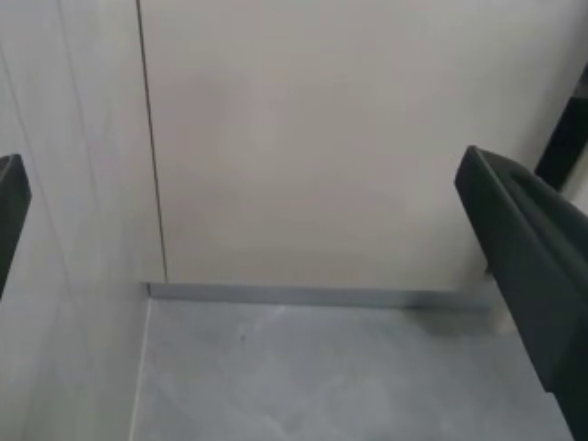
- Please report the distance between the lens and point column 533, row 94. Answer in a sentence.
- The range from the camera to point column 533, row 94 is 576 millimetres.
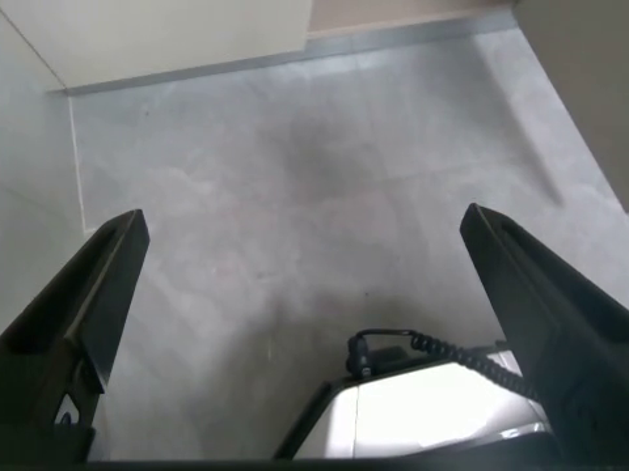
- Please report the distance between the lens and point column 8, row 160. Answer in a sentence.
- The range from the camera to point column 8, row 160 is 499 millimetres.
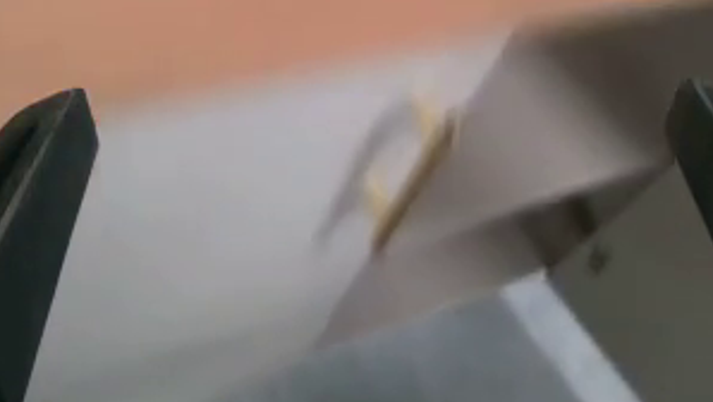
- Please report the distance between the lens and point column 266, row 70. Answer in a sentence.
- The range from the camera to point column 266, row 70 is 241 millimetres.
